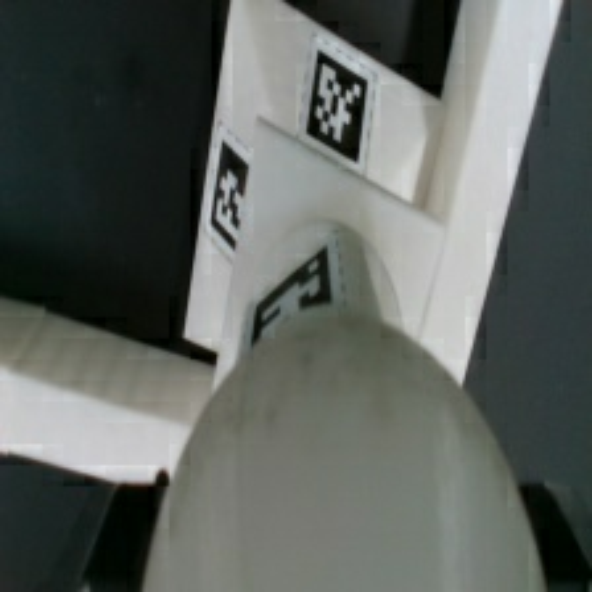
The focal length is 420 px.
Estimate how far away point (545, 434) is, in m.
0.214
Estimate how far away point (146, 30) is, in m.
0.160
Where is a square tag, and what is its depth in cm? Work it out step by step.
Pixel: (336, 107)
Endpoints: (306, 98), (371, 108)
Size in pixels = sqrt((371 - 306)^2 + (108 - 98)^2) = 66 px
Real size: about 2.5 cm
Distance from the camera = focal length * real size / size in pixels = 420 * 2.5 / 66 = 15.9 cm
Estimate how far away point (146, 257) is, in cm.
18.0
